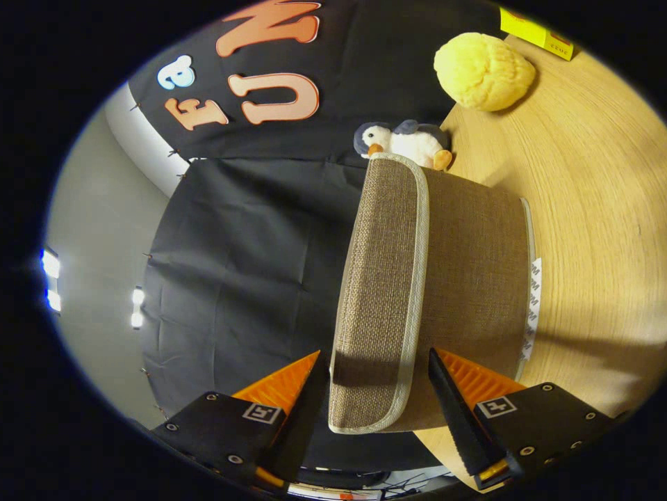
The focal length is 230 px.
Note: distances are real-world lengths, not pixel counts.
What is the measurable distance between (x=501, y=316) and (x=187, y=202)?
1514 mm

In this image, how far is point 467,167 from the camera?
13.19 inches

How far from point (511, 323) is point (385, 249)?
0.142 metres

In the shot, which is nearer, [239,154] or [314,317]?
[314,317]

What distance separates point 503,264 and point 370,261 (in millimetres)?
125

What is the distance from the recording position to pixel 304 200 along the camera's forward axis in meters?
1.025

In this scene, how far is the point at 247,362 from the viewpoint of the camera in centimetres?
85.1

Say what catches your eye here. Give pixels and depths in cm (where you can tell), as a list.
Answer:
- yellow plush [482, 72]
- brown woven box [440, 277]: 15.3 cm
- small plush penguin [404, 142]: 40.7 cm
- wooden table [605, 229]
- yellow carton [536, 33]
- white strip [533, 305]: 14.7 cm

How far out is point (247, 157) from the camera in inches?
40.89

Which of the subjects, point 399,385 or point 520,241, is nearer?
point 399,385

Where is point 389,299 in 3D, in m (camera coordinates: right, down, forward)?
(0.034, 0.035, 0.137)

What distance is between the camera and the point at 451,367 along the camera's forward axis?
0.101 m

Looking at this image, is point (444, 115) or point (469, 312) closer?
point (469, 312)

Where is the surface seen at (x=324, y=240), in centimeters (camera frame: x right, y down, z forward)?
(-4.1, -4.9, 97.4)

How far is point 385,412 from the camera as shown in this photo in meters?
0.114

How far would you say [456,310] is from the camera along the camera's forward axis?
0.485ft

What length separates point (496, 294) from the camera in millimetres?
152

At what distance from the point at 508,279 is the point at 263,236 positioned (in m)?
0.989
